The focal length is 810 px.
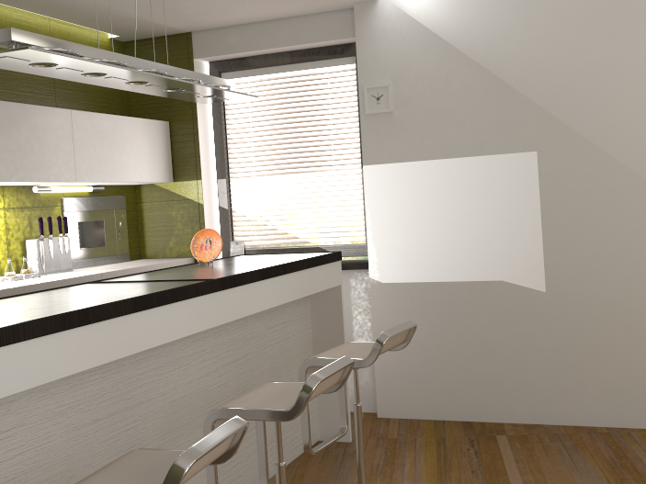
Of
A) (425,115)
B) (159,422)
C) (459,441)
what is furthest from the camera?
(425,115)

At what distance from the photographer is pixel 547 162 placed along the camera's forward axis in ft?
15.7

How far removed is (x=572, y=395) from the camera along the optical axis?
4.83 meters

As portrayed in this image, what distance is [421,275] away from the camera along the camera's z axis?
5130mm

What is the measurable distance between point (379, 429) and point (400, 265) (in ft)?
3.38

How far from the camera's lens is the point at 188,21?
17.8 ft

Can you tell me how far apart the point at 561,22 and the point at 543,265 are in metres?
1.42

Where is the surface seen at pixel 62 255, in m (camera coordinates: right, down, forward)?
(-1.59, 0.08, 5.02)

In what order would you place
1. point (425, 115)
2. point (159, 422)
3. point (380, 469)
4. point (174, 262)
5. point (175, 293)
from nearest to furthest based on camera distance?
point (175, 293) < point (159, 422) < point (380, 469) < point (425, 115) < point (174, 262)

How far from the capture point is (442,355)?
5.11m

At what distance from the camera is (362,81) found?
5.19 m

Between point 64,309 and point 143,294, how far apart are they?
39 cm

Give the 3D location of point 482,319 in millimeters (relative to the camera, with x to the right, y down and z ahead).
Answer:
(986, 476, 5002)

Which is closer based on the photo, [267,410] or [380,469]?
[267,410]

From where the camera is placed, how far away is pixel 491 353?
5.00 m

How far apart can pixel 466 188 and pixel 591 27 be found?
117 cm

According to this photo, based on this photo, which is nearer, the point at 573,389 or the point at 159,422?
the point at 159,422

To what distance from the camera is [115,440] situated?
307 cm

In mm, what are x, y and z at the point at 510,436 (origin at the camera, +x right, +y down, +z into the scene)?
(1091, 1133, 4709)

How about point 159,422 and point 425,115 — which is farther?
point 425,115

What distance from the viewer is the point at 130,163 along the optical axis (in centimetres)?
540

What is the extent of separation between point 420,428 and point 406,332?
1.43m

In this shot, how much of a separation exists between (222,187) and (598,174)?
8.61ft
